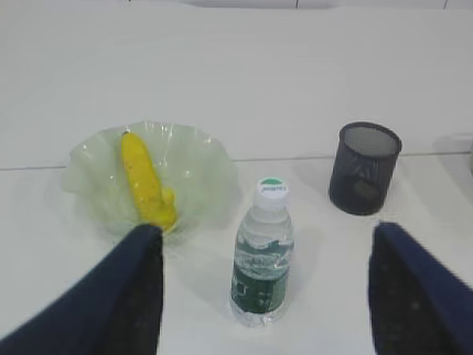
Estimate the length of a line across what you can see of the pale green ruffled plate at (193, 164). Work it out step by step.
Physical size ≈ 22.0 cm
Edge pixels: (62, 186), (235, 168)
Apparent size = √((235 - 62)² + (186 - 168)²) = 174 px
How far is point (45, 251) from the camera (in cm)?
64.4
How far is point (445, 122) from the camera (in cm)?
97.4
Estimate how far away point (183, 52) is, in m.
1.096
